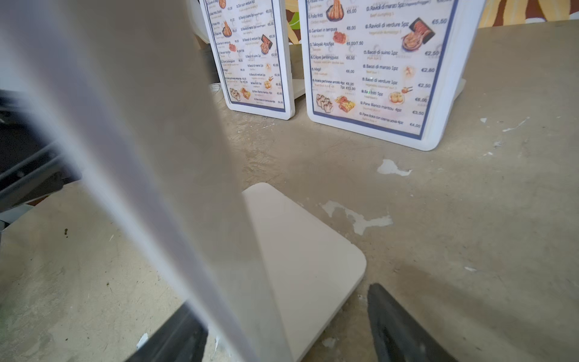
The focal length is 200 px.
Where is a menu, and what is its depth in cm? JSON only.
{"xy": [377, 43], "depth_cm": 19.2}
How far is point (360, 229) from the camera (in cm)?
18.1
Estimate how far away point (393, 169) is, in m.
0.210
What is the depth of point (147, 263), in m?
0.229
